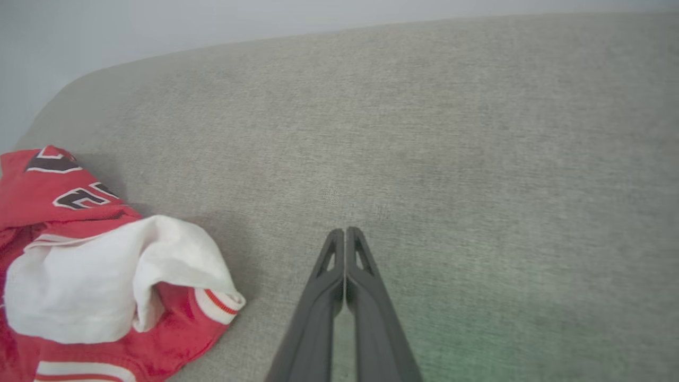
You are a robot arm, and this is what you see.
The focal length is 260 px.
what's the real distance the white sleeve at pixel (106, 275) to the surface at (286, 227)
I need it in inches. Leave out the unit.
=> 3.6
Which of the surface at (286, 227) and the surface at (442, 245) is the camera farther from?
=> surface at (286, 227)
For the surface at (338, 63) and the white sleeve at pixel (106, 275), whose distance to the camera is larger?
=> surface at (338, 63)
